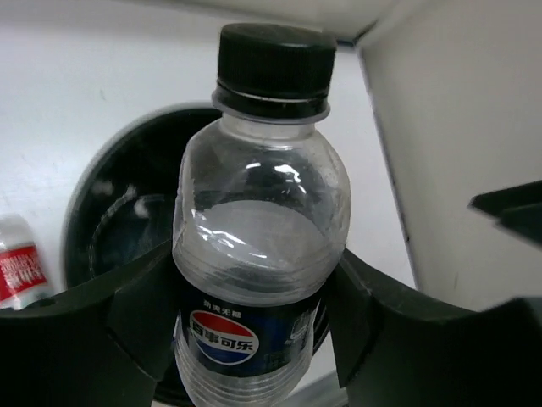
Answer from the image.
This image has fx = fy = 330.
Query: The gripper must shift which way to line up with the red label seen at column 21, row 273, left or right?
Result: Left.
